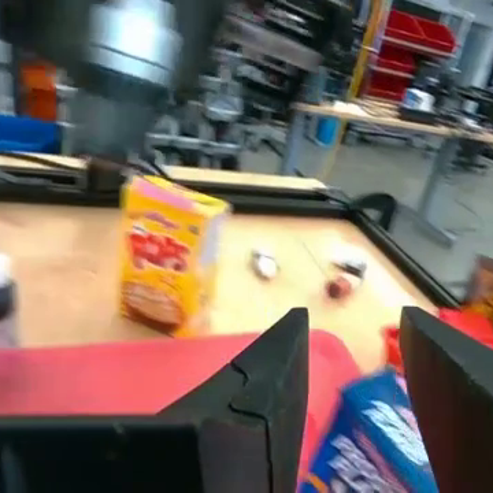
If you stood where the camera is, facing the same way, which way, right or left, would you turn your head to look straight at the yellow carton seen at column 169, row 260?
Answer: Left
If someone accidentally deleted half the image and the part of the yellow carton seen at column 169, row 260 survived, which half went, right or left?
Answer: Right
